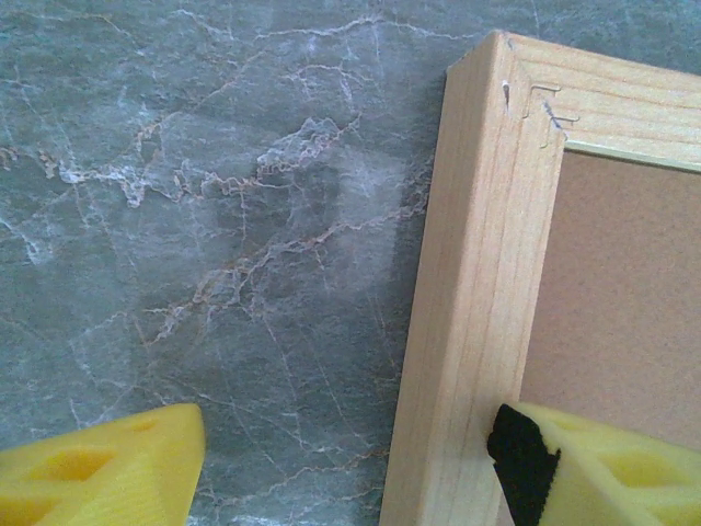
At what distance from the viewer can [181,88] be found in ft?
0.32

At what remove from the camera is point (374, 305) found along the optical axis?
0.11m

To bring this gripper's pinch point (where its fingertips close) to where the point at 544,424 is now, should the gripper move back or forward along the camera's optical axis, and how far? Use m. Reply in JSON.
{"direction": "back", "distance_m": 0.017}

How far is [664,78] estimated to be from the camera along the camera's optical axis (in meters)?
0.09

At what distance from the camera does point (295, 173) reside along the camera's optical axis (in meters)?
0.10

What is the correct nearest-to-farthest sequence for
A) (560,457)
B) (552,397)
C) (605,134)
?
(560,457), (605,134), (552,397)

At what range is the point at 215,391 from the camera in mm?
106

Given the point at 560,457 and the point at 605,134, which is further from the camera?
the point at 605,134

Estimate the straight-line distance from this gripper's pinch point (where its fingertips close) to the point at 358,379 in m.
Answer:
0.02

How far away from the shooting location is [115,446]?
0.07 metres

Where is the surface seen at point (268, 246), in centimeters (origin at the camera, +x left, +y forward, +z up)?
(1.8, 10.4, 0.4)

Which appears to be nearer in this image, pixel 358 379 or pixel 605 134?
pixel 605 134

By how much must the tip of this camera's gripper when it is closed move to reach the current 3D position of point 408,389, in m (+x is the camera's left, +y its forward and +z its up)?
(-0.014, 0.013, 0.004)

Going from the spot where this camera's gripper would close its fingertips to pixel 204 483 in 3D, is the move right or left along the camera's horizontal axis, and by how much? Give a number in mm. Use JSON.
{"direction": "left", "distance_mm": 37}

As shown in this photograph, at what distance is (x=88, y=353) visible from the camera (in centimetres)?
10.1

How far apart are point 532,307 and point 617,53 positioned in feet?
0.24

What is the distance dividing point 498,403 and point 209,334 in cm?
6.8

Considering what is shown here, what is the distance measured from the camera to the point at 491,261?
0.09m

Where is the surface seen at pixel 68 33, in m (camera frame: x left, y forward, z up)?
(0.059, 0.092, 0.049)

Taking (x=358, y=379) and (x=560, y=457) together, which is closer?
(x=560, y=457)

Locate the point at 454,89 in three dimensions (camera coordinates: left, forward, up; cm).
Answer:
(-2.5, 9.9, 4.0)

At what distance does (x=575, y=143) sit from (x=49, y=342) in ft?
0.41

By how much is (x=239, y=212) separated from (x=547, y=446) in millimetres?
79

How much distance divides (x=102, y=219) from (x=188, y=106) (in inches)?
1.27

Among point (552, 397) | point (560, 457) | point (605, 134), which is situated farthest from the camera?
point (552, 397)

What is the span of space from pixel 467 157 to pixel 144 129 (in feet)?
0.23

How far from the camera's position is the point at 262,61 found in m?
0.10
